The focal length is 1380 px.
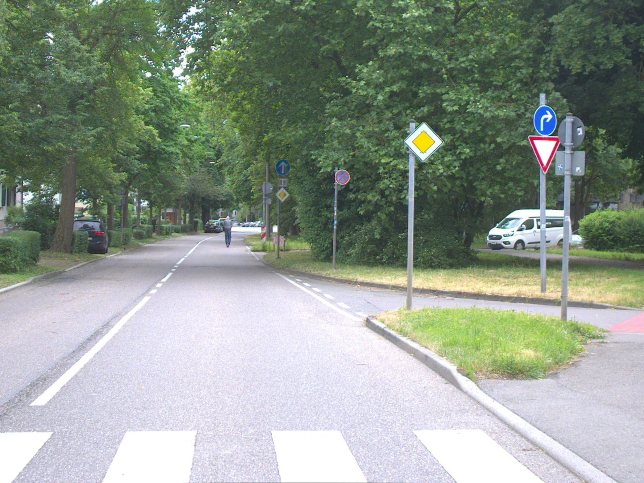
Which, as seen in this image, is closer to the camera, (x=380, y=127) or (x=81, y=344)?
(x=81, y=344)

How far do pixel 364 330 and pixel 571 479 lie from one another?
35.9 ft

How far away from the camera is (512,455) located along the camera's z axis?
9146 mm

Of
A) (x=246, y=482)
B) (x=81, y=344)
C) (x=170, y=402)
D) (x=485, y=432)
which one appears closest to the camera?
(x=246, y=482)

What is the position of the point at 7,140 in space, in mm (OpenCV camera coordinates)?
(-8815, -2820, 38438)

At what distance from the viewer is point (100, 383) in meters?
12.8

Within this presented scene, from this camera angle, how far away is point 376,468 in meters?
8.53

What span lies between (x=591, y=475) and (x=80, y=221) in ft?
144

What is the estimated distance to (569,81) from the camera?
124 ft

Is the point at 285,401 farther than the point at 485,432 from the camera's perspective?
Yes

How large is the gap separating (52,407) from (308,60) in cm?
4178

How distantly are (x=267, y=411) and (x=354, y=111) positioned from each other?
106 ft

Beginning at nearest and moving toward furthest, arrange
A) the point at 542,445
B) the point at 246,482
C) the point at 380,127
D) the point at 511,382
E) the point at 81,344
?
the point at 246,482
the point at 542,445
the point at 511,382
the point at 81,344
the point at 380,127

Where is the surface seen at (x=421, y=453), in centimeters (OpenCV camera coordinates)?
(66, 139, 915)

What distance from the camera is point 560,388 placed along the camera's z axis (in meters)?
12.4

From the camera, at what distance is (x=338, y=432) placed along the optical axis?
9976mm

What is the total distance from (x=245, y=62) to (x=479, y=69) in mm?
14089

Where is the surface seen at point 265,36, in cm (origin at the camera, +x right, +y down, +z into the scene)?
(-173, -626, 4241)

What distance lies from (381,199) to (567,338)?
978 inches

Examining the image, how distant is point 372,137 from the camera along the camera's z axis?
39158 millimetres

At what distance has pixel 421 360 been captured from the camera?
1489cm

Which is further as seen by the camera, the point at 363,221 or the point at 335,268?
the point at 363,221

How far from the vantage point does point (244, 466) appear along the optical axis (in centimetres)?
857
